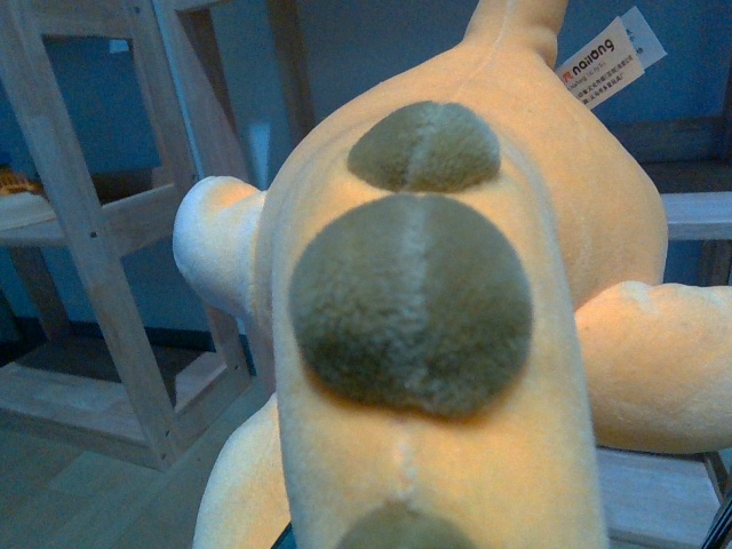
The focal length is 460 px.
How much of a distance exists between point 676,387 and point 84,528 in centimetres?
97.0

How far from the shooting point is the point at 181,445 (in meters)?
0.90

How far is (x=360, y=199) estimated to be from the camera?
6.3cm

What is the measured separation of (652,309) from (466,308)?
0.247 feet

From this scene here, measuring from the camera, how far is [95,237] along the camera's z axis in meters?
0.71

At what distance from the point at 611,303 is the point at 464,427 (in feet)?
0.24

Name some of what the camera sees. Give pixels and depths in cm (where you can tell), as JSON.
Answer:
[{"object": "toy", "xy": [458, 342], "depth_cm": 5.3}, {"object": "white tag", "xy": [606, 57]}]

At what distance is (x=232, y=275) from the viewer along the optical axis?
0.13 meters

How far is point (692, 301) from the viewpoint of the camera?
4.18 inches

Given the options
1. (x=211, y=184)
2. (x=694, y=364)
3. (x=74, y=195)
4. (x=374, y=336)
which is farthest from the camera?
(x=74, y=195)

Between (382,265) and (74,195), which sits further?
(74,195)

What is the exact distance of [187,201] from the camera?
150mm

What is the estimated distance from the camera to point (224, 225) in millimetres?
134

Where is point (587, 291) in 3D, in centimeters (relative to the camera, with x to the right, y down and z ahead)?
(5.3, 0.3, 10.9)

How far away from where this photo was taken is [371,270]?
54 millimetres

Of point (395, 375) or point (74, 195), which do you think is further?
point (74, 195)

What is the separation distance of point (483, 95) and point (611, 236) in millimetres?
50

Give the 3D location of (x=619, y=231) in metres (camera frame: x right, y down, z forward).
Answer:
(0.065, -0.012, 0.115)
